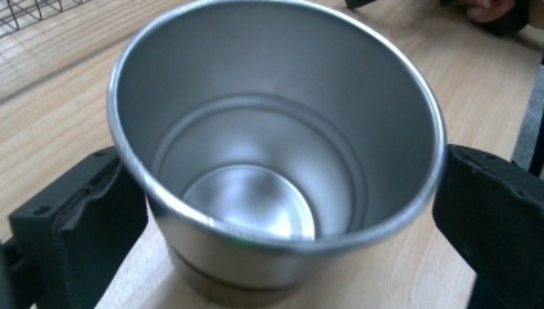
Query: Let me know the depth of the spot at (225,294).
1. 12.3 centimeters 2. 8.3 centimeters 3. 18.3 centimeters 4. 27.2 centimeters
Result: 1. 12.3 centimeters
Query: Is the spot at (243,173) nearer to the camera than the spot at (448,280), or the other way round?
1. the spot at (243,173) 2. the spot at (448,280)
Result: 1. the spot at (243,173)
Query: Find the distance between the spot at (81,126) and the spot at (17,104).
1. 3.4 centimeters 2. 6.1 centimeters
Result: 1. 3.4 centimeters
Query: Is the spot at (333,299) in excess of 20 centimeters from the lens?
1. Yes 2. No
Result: 2. No
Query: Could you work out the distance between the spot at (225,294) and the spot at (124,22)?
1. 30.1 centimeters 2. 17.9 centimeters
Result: 2. 17.9 centimeters
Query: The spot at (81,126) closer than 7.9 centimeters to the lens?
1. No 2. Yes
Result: 1. No
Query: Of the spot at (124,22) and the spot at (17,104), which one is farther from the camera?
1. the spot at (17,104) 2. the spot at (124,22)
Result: 2. the spot at (124,22)
